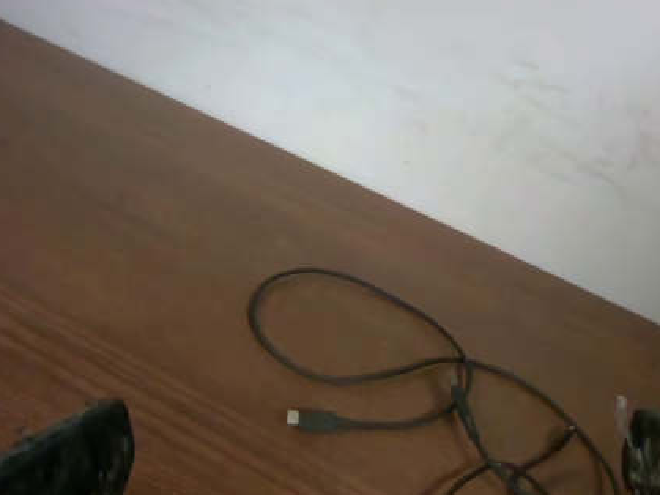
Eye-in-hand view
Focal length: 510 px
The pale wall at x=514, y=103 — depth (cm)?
Around 54.0 centimeters
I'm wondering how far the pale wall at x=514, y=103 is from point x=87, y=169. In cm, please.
Around 42.9 centimeters
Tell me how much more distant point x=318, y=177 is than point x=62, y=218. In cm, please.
Around 21.5 centimeters
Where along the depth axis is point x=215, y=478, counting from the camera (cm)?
Around 26.6 centimeters
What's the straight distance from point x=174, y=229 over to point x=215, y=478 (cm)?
Around 22.6 centimeters
